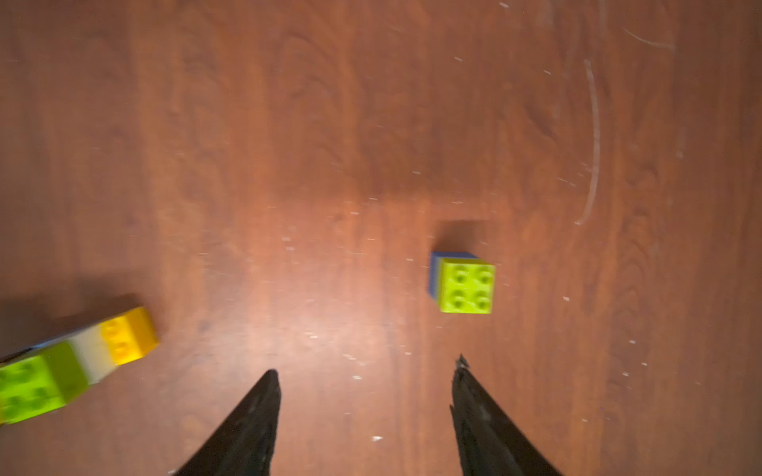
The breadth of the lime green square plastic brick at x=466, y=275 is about 3.5 centimetres.
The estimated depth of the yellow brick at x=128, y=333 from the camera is 18.6 centimetres.
